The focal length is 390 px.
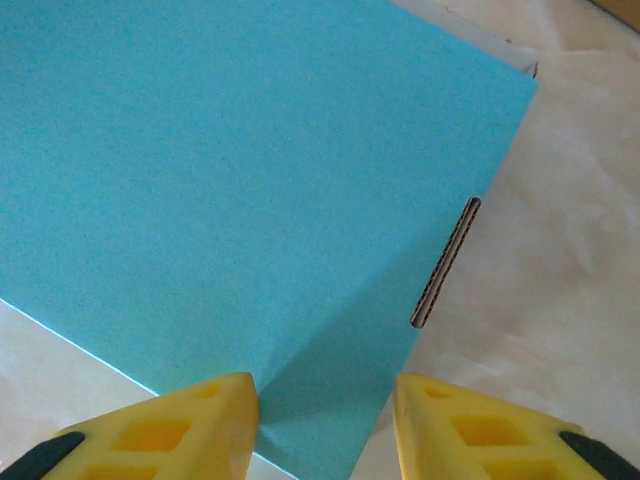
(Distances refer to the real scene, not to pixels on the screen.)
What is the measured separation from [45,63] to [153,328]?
0.079m

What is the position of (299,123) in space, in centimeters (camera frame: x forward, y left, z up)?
(10.5, 0.6, 3.2)

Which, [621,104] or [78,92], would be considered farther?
[621,104]

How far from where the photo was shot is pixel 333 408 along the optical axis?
92mm

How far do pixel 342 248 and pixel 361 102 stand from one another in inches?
1.62

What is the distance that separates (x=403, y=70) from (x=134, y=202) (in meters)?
0.081

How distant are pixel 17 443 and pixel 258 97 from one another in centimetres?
12.0

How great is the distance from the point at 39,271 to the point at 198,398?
5.5cm

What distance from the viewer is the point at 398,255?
0.099 m

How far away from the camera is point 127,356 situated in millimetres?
93

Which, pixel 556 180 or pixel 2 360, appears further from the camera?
pixel 556 180

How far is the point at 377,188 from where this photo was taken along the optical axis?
103 millimetres

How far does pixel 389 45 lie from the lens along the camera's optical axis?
11.2 centimetres

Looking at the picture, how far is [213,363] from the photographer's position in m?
0.093

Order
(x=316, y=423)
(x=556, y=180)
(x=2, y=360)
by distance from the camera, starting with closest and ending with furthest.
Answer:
(x=316, y=423) → (x=2, y=360) → (x=556, y=180)

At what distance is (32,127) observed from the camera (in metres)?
0.103

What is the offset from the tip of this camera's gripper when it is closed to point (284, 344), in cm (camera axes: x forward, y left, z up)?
(0.0, 0.9, 1.1)

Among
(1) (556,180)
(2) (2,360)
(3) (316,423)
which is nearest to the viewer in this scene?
(3) (316,423)

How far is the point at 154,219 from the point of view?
0.326ft

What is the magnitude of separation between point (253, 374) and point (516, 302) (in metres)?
0.091

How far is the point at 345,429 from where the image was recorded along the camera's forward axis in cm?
9.1

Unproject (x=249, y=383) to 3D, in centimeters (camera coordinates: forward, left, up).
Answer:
(9.0, 1.6, -3.2)

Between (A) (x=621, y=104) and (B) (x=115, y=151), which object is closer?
(B) (x=115, y=151)

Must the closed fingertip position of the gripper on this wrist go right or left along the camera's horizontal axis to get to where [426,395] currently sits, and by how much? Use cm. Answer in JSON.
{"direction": "right", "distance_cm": 2.0}

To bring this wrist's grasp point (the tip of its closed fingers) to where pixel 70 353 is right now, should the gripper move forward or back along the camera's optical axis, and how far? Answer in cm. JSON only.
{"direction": "forward", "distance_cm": 2.5}

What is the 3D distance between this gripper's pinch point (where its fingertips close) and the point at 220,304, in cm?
3.2

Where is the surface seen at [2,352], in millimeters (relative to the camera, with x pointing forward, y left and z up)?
(117, 96, -33)
